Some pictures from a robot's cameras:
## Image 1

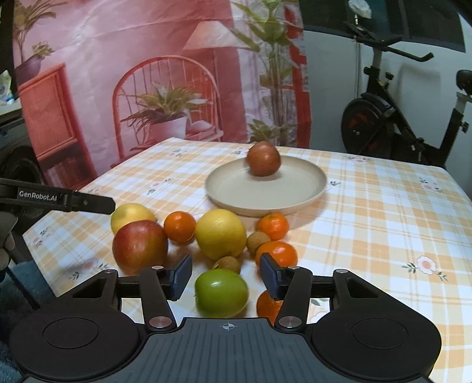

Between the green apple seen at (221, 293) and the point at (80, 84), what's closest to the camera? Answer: the green apple seen at (221, 293)
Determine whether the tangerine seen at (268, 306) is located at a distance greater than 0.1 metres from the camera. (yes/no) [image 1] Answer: yes
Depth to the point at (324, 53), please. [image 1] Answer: 1.136 metres
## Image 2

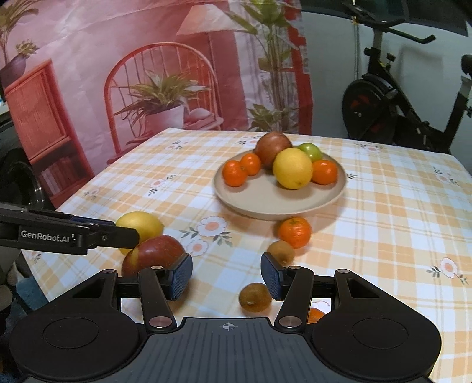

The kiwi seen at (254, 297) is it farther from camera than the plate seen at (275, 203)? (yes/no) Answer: no
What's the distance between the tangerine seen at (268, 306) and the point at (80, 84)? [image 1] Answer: 0.818 metres
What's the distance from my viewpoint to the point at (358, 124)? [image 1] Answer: 1.159 metres
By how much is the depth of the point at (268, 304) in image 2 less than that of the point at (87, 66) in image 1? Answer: 0.354 metres
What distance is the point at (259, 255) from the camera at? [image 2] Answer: 0.233 metres
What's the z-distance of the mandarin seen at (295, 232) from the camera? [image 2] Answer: 0.217 metres
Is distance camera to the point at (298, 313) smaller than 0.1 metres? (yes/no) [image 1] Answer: yes
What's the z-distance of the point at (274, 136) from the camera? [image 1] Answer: 0.991 metres
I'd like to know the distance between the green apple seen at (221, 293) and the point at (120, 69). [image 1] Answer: 0.777 metres
